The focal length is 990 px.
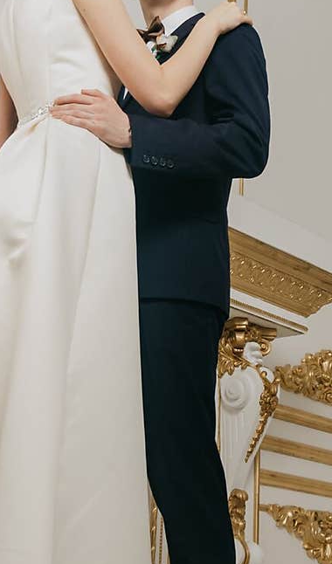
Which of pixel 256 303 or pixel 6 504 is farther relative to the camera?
pixel 256 303

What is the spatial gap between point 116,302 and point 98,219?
14 cm

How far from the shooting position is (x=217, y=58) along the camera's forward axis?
177cm

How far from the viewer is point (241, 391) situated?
2.72 m

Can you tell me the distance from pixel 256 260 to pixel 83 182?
1.08m

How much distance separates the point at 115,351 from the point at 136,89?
47cm

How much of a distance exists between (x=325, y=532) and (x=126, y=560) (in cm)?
251

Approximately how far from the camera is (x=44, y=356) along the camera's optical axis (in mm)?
1349

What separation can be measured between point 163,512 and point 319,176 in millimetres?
2933

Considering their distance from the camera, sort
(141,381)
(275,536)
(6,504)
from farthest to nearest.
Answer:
(275,536), (141,381), (6,504)

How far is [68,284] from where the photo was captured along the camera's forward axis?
1.44 metres

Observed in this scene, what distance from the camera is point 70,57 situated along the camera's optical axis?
1639mm

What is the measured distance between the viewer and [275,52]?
4274 millimetres

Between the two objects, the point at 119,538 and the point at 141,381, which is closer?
the point at 119,538

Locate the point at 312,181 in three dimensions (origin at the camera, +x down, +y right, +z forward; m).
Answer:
(-0.44, 0.63, 4.30)

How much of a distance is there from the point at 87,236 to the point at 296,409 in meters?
2.36

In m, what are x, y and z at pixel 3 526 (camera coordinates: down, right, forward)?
(0.31, -0.20, 1.24)

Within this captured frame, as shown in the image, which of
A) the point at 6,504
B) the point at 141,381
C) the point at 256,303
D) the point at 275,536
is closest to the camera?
the point at 6,504

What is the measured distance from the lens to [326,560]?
3.67 m

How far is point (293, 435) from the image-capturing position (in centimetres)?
371

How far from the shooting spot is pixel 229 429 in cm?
273

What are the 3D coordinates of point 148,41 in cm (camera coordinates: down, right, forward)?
(-45, -3, 185)

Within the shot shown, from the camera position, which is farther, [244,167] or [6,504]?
[244,167]
